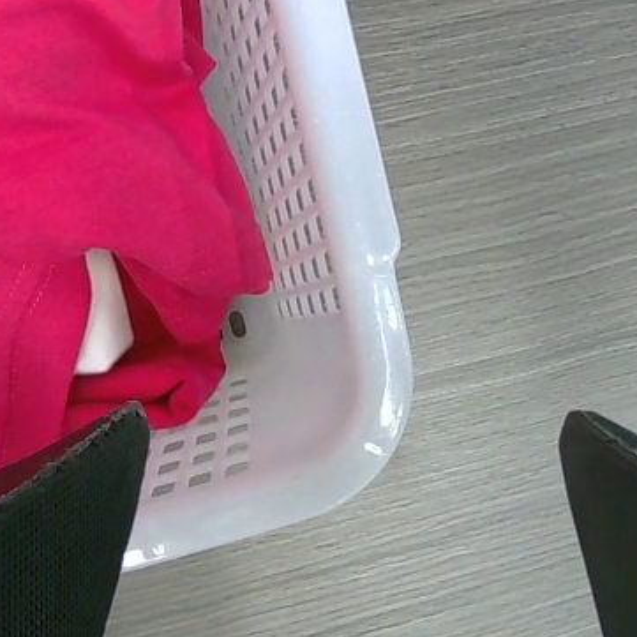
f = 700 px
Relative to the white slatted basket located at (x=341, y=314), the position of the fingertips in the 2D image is lower.
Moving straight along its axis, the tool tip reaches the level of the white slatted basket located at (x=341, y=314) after 4.2 cm.
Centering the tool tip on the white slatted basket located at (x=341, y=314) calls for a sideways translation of 0.6 cm left.
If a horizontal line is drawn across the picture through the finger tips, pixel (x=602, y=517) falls below it.
